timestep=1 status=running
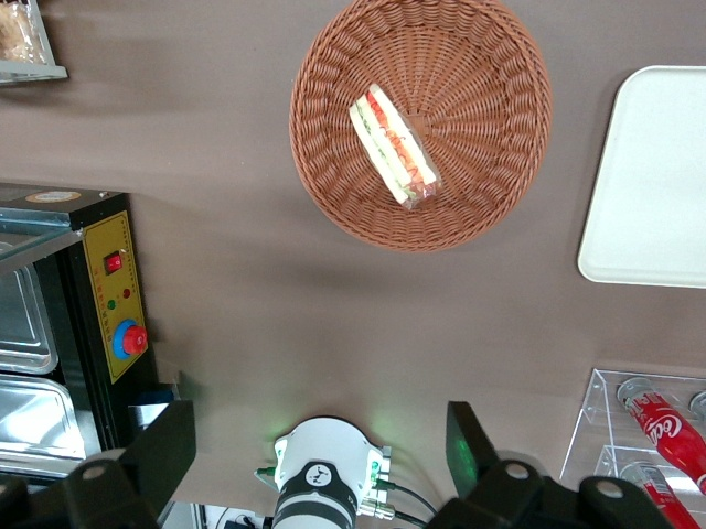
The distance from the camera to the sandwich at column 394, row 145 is 45.9cm.
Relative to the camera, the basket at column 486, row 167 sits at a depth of 53.1cm.
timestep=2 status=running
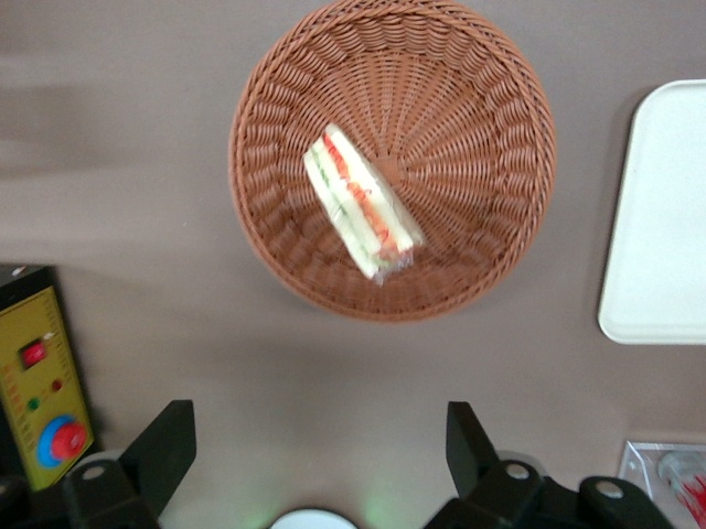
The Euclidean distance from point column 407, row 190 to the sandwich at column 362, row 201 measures 8.5cm.
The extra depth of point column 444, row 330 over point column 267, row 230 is 6.9cm.
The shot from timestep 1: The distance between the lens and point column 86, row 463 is 10.6cm.
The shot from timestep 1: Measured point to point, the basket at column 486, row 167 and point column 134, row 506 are 52.2cm apart.
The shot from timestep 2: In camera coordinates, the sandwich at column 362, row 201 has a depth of 35.9cm.
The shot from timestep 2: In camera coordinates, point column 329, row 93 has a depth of 40.2cm.
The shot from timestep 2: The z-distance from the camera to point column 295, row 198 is 44.2cm.
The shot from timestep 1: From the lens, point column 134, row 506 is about 8.6cm away.
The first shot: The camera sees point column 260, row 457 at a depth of 77.9cm.
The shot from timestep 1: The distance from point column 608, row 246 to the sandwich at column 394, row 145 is 32.8cm.
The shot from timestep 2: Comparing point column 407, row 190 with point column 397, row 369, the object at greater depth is point column 397, row 369.
